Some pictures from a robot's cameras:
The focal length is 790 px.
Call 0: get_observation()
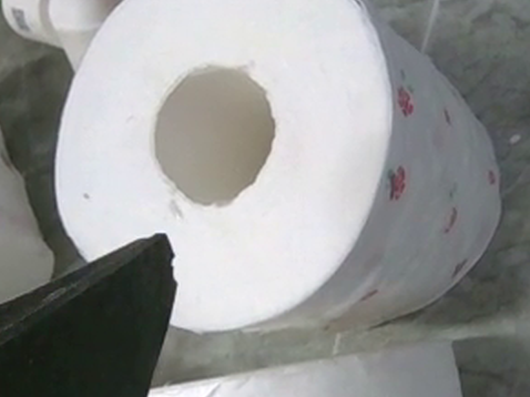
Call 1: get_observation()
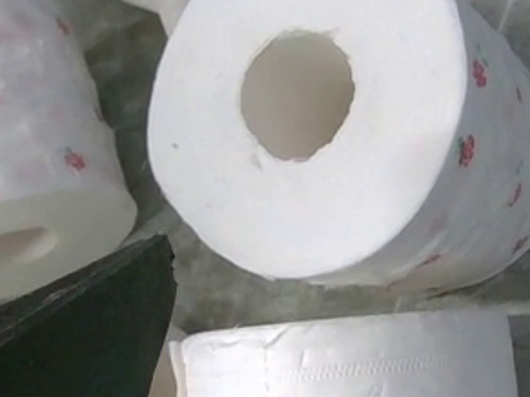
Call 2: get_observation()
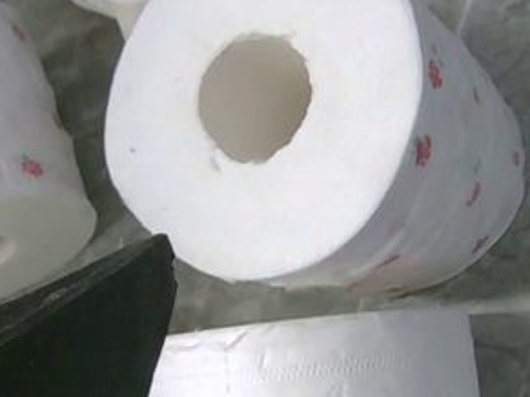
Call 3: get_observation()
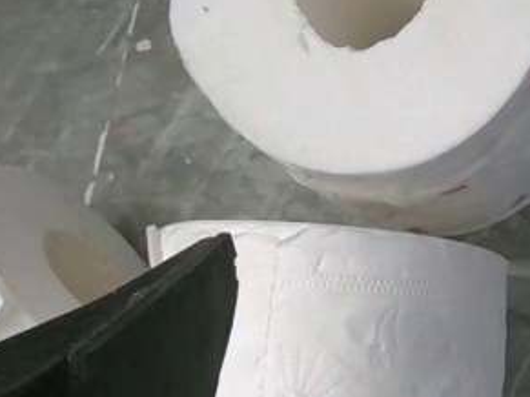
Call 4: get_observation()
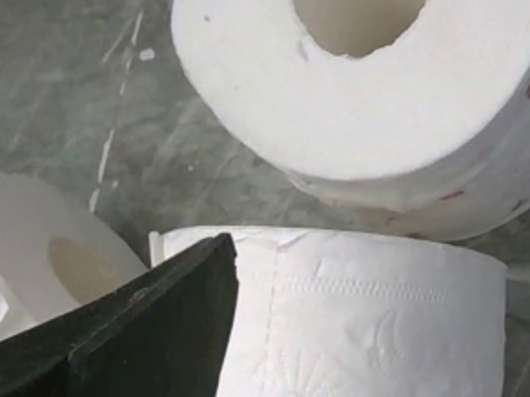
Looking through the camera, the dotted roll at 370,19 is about 0.239 m away.
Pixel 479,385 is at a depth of 0.222 m.
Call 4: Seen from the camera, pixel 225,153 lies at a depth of 0.352 m.
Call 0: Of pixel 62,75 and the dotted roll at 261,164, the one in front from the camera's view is the dotted roll at 261,164.
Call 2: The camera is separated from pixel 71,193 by 0.370 m.
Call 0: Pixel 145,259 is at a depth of 0.143 m.
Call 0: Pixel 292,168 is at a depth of 0.215 m.
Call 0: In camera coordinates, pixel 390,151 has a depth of 0.202 m.
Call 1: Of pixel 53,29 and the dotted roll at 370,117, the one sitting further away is pixel 53,29.
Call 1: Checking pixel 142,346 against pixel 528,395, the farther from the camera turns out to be pixel 528,395.
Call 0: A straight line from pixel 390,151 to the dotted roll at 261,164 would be 0.047 m long.
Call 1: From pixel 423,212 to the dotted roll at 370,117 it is 0.031 m.
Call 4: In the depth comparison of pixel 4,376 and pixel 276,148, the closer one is pixel 4,376.
